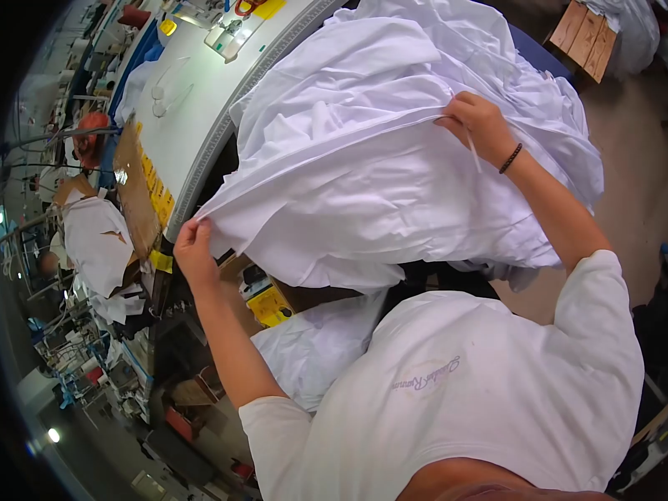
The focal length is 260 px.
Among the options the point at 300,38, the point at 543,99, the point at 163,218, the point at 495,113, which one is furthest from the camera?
the point at 163,218

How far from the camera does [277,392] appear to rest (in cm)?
34.5

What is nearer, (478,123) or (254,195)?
(478,123)

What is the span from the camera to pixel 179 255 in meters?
0.323

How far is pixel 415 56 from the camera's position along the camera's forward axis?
303 mm

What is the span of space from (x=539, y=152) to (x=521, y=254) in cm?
18.9

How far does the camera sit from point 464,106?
0.239 metres

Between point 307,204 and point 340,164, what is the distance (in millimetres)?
72

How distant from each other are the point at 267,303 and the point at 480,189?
78.2cm

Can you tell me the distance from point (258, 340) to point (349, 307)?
38.3 centimetres

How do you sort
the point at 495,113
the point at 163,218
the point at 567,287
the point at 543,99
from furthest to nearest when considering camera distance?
the point at 163,218 → the point at 543,99 → the point at 495,113 → the point at 567,287

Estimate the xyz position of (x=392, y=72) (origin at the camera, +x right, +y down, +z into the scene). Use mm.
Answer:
(79, -280, 325)

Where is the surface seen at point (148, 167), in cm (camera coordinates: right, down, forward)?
(-59.7, -24.9, 62.1)

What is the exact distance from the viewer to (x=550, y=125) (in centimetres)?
26.6

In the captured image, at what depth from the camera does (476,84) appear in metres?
0.308

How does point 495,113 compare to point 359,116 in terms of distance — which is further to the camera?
point 359,116

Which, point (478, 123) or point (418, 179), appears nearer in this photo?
point (478, 123)

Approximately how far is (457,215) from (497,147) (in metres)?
0.130

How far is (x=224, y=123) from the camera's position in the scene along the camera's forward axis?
19.62 inches

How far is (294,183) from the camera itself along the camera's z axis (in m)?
0.327

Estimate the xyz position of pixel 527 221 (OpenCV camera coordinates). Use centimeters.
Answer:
(33.6, -5.2, 35.5)

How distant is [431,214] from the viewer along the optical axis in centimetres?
35.9

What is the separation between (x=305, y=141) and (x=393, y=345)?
29.8 cm
